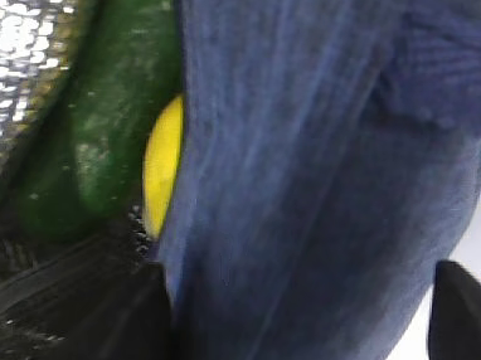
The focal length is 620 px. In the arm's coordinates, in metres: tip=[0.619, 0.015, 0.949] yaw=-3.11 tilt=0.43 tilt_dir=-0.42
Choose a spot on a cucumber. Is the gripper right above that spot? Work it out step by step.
Cucumber: at (105, 111)
Where the gripper would land: (434, 146)
Offset right in the picture ≈ -0.076 m
Offset up in the picture ≈ 0.028 m
Picture right, in the arm's axes = (cos(yaw), sin(yaw)) = (cos(-3.11), sin(-3.11)) = (-1.000, -0.032)
Picture up, in the arm's axes = (-sin(yaw), cos(yaw)) = (0.032, -1.000)
Move = offset right × picture right + offset up × picture up = -0.076 × (-1.000, -0.032) + 0.028 × (0.032, -1.000) = (0.077, -0.026) m
Target = tip + move = (0.619, 0.015) + (0.077, -0.026) = (0.696, -0.011) m
Length of the move = √(0.077² + (-0.026)²) = 0.081 m
Lined up (within 0.02 m)? 0.081 ≥ 0.02, so no
